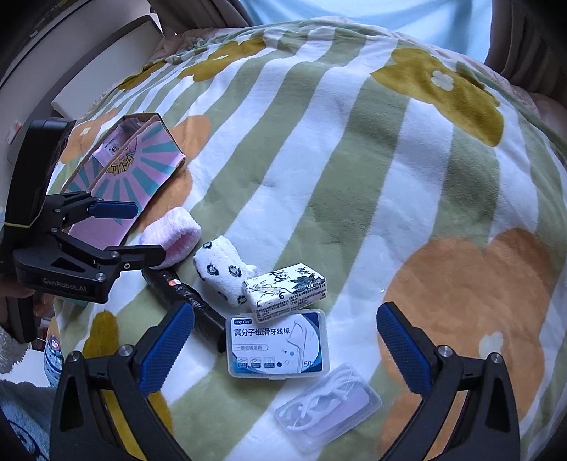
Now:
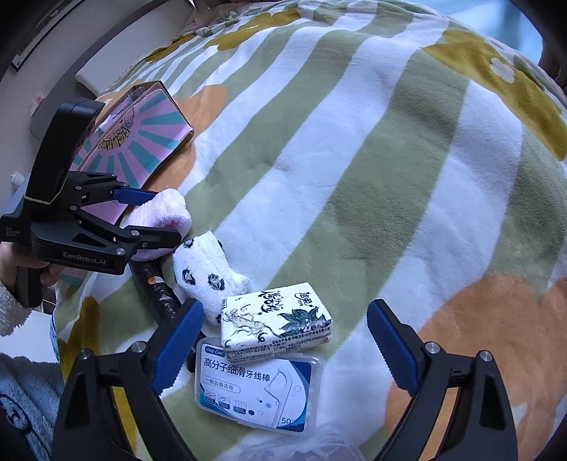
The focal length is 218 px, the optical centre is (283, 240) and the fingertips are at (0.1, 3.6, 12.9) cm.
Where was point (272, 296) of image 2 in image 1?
[279, 273]
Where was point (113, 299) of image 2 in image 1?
[130, 308]
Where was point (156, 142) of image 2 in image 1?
[155, 168]
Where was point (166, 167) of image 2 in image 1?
[164, 190]
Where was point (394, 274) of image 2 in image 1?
[362, 249]
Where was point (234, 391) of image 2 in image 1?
[263, 350]
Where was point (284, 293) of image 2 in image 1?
[287, 270]
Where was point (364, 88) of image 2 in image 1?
[326, 115]
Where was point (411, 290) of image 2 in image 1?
[376, 258]
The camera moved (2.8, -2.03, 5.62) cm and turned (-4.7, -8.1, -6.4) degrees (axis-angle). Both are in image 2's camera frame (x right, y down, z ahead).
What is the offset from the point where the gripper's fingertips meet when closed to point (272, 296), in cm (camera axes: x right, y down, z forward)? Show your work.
Match in image 1: (279, 273)
Lens distortion: small
Without the rotation = (279, 273) rotated by (4.7, 8.1, 6.4) degrees = (307, 256)
Disparity in y = 256 - 296 = -40 px
Pixels from centre = 256 - 240 = 16 px
Depth = (focal length × move down - pixels from centre × move ahead) / disparity = (218 × (-2.03) - 16 × 5.62) / (-40) = (-442.54 - 89.92) / (-40) = -532.46 / (-40) = 13.3 cm
Right of the camera = (x - centre x) × depth / focal length = (272 - 283) × 13.3 / 218 = -0.7 cm
Down from the camera = (y - centre y) × depth / focal length = (296 - 240) × 13.3 / 218 = 3.4 cm
From the fingertips = (right, down, depth) - fingertips = (-0.7, 3.4, 13.3) - (0.1, 3.6, 12.9) = (-0.8, -0.2, 0.4) cm
Between the fingers? yes
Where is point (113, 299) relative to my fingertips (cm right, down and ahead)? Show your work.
Match in image 1: (130, 308)
Lens distortion: too large to triangulate
Depth ≈ 19.5 cm
Right of the camera ≈ -20.3 cm
Down from the camera ≈ 7.1 cm
From the fingertips = (right, down, depth) - fingertips = (-20.3, 7.1, 19.5) - (0.1, 3.6, 12.9) = (-20.4, 3.5, 6.6) cm
Between the fingers? no
